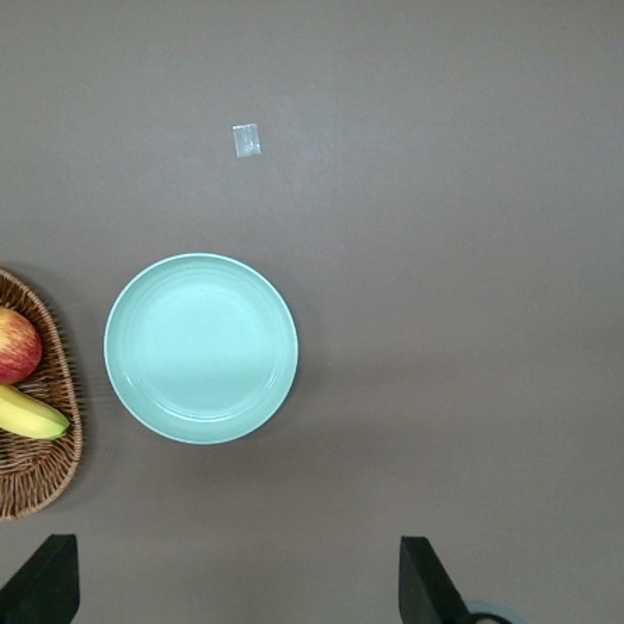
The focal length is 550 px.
left or right from the fingertips to the mint-green plate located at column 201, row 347 = left
depth of the mint-green plate = 575 mm
